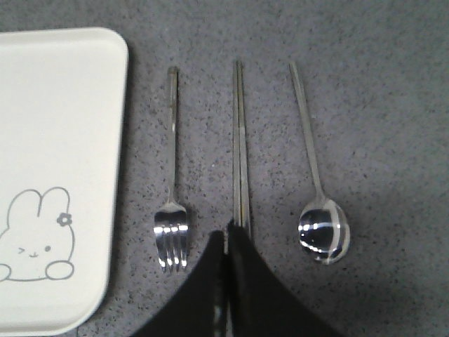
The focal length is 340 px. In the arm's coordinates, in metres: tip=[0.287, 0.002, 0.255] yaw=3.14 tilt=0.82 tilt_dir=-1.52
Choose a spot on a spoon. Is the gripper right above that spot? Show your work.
Spoon: at (323, 228)
Spot straight below the gripper: (241, 295)
Offset right in the image ≈ 0.062 m
Offset up in the image ≈ 0.044 m
Image right, in the arm's axes = (cos(yaw), sin(yaw)) = (cos(3.14), sin(3.14)) = (-1.000, 0.002)
Image up, in the arm's axes = (-sin(yaw), cos(yaw)) = (-0.002, -1.000)
Move = offset right × image right + offset up × image up = 0.062 × (-1.000, 0.002) + 0.044 × (-0.002, -1.000) = (-0.062, -0.044) m
New position = tip + move = (0.287, 0.002) + (-0.062, -0.044) = (0.225, -0.042) m
Distance to move = √((-0.062)² + (-0.044)²) = 0.076 m
Lined up (within 0.02 m)? 0.076 ≥ 0.02, so no
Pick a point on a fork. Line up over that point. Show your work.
Fork: at (170, 228)
Spot straight below the gripper: (241, 295)
Offset right in the image ≈ -0.049 m
Offset up in the image ≈ 0.044 m
Image right, in the arm's axes = (cos(yaw), sin(yaw)) = (cos(3.14), sin(3.14)) = (-1.000, 0.002)
Image up, in the arm's axes = (-sin(yaw), cos(yaw)) = (-0.002, -1.000)
Move = offset right × image right + offset up × image up = -0.049 × (-1.000, 0.002) + 0.044 × (-0.002, -1.000) = (0.049, -0.044) m
New position = tip + move = (0.287, 0.002) + (0.049, -0.044) = (0.336, -0.042) m
Distance to move = √(0.049² + (-0.044)²) = 0.066 m
Lined up before the move (within 0.02 m)? 0.066 ≥ 0.02, so no
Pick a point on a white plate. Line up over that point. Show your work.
White plate: at (63, 76)
Spot straight below the gripper: (241, 295)
Offset right in the image ≈ -0.157 m
Offset up in the image ≈ 0.191 m
Image right, in the arm's axes = (cos(yaw), sin(yaw)) = (cos(3.14), sin(3.14)) = (-1.000, 0.002)
Image up, in the arm's axes = (-sin(yaw), cos(yaw)) = (-0.002, -1.000)
Move = offset right × image right + offset up × image up = -0.157 × (-1.000, 0.002) + 0.191 × (-0.002, -1.000) = (0.157, -0.191) m
New position = tip + move = (0.287, 0.002) + (0.157, -0.191) = (0.444, -0.189) m
Distance to move = √(0.157² + (-0.191)²) = 0.247 m
Lined up before the move (within 0.02 m)? 0.247 ≥ 0.02, so no
